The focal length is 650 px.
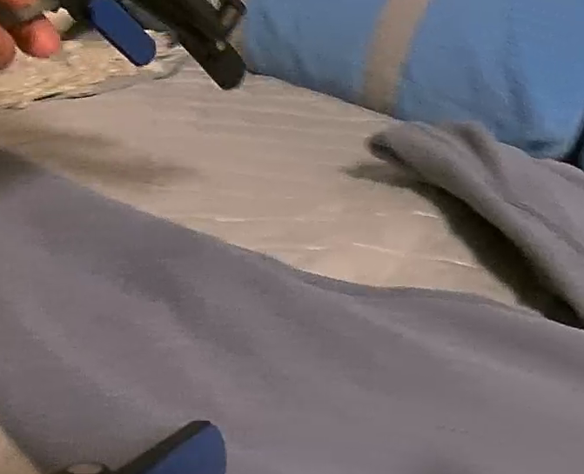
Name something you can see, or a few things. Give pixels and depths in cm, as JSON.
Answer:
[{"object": "grey-blue trousers", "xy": [437, 349], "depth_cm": 25.1}]

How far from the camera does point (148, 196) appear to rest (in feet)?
1.388

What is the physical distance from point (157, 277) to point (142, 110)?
0.346 m

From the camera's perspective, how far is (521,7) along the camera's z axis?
567 millimetres

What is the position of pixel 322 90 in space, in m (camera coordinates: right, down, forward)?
(0.030, -0.161, 0.702)

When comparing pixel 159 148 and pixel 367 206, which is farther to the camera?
pixel 159 148

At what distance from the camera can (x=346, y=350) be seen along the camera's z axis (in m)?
0.252

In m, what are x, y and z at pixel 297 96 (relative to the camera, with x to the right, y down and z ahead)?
(0.002, -0.151, 0.686)

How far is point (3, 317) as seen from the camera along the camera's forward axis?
0.262m

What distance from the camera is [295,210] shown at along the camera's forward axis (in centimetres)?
41.9

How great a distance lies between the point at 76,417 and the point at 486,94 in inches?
19.43

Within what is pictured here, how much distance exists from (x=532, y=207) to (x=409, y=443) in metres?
0.217

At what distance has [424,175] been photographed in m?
0.423

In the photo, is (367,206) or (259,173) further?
(259,173)

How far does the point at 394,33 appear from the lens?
63.0cm

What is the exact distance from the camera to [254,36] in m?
0.722

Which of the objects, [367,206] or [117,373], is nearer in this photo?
[117,373]

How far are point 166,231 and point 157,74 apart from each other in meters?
0.438
